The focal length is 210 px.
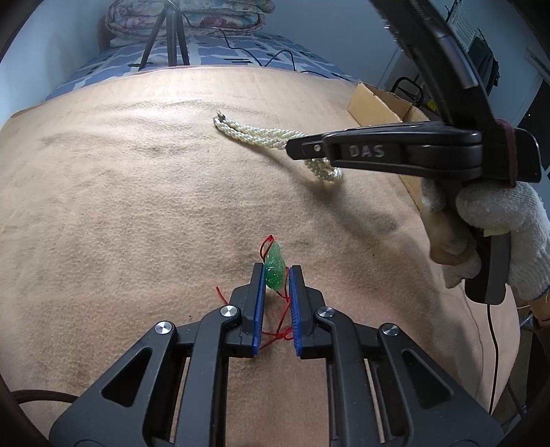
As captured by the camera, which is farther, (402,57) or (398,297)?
(402,57)

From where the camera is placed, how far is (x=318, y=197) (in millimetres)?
186

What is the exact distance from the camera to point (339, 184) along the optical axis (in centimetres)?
20.5

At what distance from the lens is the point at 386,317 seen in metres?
0.134

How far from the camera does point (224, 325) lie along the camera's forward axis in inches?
2.76

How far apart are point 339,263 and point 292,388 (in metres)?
0.096

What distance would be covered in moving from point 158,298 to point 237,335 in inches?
2.70

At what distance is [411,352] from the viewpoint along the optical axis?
0.050 metres

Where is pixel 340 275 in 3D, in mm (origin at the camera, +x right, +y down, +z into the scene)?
(47, 43, 147)

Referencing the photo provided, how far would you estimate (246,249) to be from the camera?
142mm

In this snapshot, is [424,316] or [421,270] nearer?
[424,316]

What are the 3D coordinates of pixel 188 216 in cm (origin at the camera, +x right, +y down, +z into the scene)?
(-6.3, -0.1, 14.5)

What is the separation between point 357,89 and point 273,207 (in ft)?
0.946

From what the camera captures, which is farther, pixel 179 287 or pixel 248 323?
pixel 179 287

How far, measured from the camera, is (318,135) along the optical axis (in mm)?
146

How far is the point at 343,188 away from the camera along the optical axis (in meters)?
0.202

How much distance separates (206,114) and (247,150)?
8.2 centimetres
